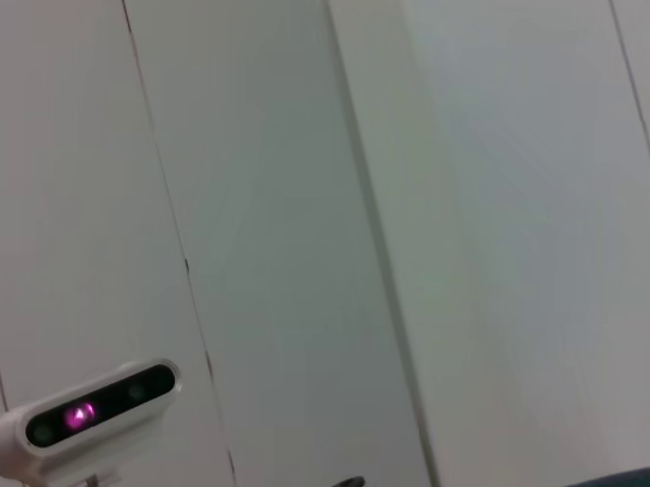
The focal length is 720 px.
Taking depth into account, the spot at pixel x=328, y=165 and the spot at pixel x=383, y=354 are 0.38m apart.
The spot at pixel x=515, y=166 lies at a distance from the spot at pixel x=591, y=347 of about 0.21m.
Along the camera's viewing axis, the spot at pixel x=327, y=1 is 1.42m out.
